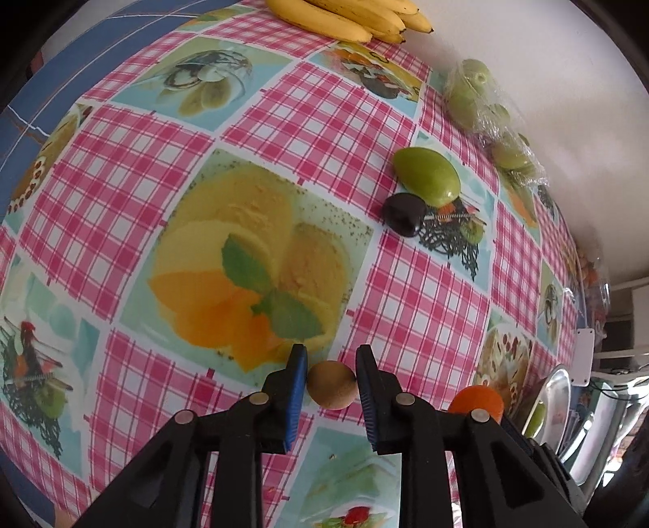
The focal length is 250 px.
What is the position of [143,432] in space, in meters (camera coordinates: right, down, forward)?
(-0.100, 0.079, 0.089)

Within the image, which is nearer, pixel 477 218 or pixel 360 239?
pixel 360 239

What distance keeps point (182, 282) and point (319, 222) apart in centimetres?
8.3

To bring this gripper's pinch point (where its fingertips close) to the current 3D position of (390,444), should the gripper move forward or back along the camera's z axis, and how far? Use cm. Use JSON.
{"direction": "back", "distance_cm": 6.9}

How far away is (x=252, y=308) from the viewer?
123 mm

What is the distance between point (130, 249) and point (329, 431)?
5.95 inches

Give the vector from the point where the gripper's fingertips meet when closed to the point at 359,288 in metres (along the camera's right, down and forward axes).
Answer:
(0.018, -0.033, 0.015)

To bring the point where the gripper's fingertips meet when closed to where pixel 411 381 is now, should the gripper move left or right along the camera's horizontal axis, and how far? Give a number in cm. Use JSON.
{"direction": "right", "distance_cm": 5.5}

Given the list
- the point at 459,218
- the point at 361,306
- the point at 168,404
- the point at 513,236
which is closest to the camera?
the point at 168,404

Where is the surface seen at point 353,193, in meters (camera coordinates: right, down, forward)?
(0.016, -0.060, 0.153)

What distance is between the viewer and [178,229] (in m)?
0.113

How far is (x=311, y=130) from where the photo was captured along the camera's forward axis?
0.490 ft

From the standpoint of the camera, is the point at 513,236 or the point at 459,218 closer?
the point at 459,218

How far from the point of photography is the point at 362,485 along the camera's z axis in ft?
0.417

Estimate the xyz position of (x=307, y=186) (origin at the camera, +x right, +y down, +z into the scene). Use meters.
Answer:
(-0.013, -0.060, 0.142)

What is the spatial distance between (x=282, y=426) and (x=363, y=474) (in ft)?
0.357

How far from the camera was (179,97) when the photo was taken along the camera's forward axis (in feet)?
0.383

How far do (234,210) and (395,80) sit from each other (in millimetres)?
235

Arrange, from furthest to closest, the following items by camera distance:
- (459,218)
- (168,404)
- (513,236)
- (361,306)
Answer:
(513,236) > (459,218) > (361,306) > (168,404)

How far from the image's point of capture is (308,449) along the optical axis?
0.396 ft

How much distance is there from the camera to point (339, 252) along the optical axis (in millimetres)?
144

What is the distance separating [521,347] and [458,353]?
4.65 inches

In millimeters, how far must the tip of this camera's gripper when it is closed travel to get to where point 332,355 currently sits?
5

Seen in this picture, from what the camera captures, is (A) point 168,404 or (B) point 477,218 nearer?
(A) point 168,404

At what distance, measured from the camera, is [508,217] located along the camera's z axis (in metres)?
0.225

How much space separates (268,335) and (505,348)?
21.9 cm

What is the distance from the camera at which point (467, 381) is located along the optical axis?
171mm
